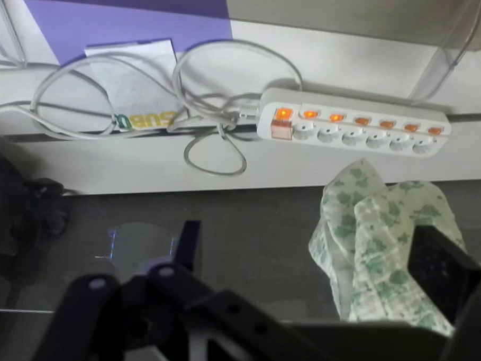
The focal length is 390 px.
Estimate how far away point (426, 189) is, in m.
0.324
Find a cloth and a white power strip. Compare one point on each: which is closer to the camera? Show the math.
Cloth: at (371, 212), depth ≈ 29.7 cm
White power strip: at (307, 118), depth ≈ 60.0 cm
Depths: 29.7 < 60.0
Closer: cloth
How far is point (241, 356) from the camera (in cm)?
8.1
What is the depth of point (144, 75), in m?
0.573
